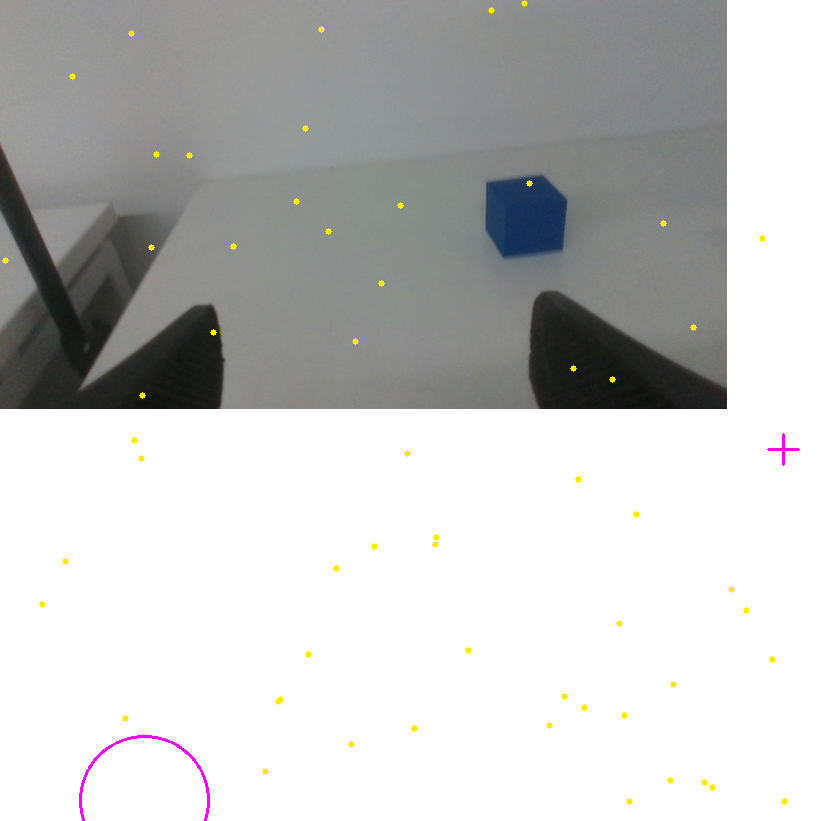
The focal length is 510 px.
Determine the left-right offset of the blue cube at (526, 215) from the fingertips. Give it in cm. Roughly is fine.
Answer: 13cm to the right
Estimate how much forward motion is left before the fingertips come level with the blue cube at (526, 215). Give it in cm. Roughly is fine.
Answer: 29cm
